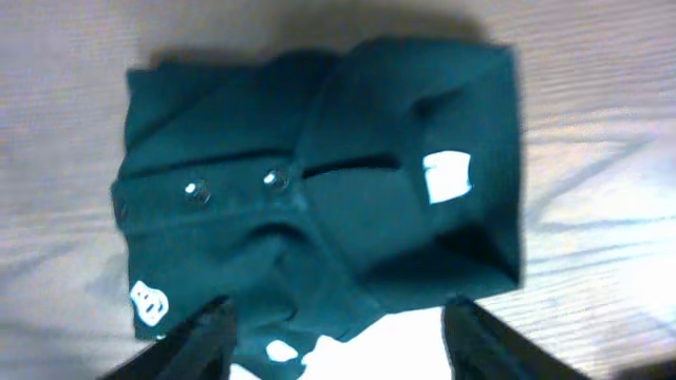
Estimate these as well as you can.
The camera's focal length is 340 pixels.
(1) what is distance of the spot at pixel (108, 111) to the camera
[mm]
Solution: 216
(2) what is distance of the white logo seen at (149, 302) to the camera
[mm]
Solution: 190
(3) what is distance of the white tag seen at (446, 175) to the camera
[mm]
Solution: 217
(4) what is distance of the spot at pixel (499, 226) to the camera
[mm]
Solution: 221
(5) what is distance of the spot at pixel (8, 128) to the camera
[mm]
Solution: 212
(6) what is distance of the spot at pixel (224, 290) to the camera
[mm]
Solution: 194
(7) Q: distance between the spot at pixel (586, 264) and the white tag seen at (446, 175)? [mm]
Solution: 150
(8) distance camera the spot at pixel (50, 217)
[mm]
Solution: 223
